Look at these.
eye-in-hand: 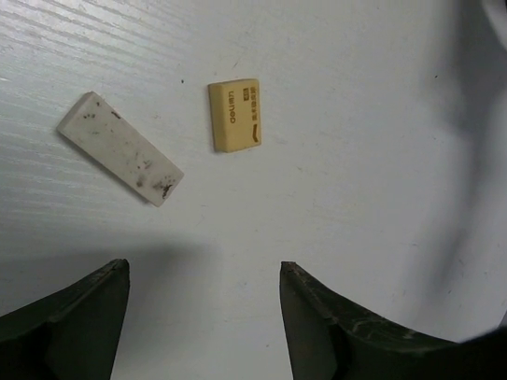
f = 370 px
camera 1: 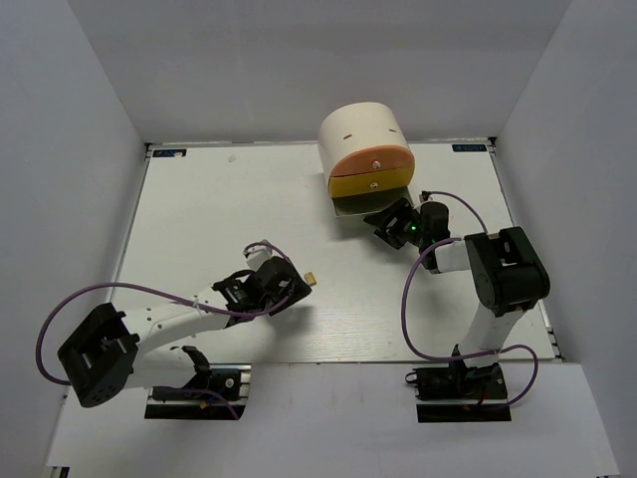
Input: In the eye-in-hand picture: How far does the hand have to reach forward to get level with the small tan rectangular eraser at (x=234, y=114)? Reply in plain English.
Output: About 7.1 cm, forward only.
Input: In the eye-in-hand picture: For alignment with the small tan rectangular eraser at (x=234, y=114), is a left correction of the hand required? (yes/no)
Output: No
